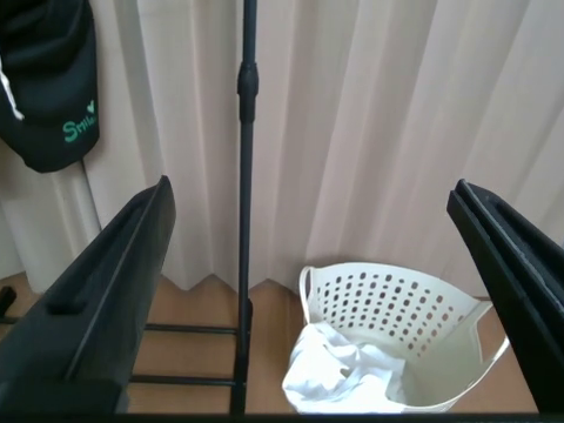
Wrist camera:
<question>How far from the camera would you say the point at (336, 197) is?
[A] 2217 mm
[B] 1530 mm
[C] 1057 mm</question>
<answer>[C] 1057 mm</answer>
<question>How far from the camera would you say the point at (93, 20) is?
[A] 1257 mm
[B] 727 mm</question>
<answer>[B] 727 mm</answer>
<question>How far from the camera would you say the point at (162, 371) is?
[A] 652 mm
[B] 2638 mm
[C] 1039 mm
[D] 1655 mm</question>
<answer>[C] 1039 mm</answer>
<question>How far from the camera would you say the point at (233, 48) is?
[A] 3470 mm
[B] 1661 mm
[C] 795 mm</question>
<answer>[C] 795 mm</answer>
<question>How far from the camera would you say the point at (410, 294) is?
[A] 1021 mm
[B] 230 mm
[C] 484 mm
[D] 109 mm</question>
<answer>[A] 1021 mm</answer>
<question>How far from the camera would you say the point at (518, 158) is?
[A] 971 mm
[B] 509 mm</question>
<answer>[A] 971 mm</answer>
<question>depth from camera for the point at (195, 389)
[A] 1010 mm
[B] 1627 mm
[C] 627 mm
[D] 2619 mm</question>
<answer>[A] 1010 mm</answer>
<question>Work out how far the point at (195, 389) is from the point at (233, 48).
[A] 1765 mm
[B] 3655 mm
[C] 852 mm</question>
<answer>[C] 852 mm</answer>
